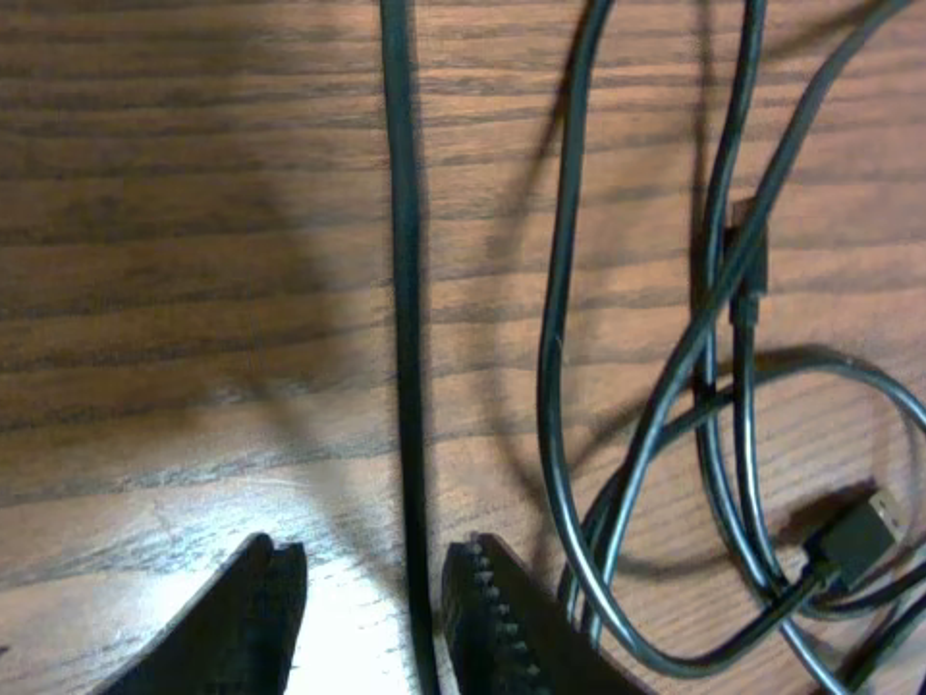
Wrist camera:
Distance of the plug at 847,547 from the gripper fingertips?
6.4 inches
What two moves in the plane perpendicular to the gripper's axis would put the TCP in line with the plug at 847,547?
right by 5.4 inches, down by 2.3 inches
